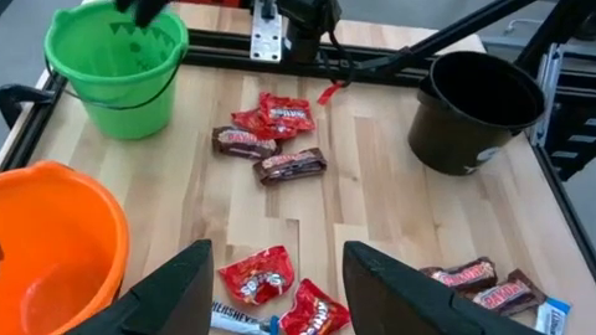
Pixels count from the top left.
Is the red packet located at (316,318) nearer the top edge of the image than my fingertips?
no

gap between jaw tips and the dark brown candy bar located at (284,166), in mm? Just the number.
423

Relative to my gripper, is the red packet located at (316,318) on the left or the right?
right

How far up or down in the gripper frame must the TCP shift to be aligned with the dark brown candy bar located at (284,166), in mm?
99 down

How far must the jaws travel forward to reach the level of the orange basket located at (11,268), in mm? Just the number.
251

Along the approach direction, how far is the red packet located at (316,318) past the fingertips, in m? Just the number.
0.248

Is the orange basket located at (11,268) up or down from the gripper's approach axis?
down

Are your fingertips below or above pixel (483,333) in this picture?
above

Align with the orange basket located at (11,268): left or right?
left

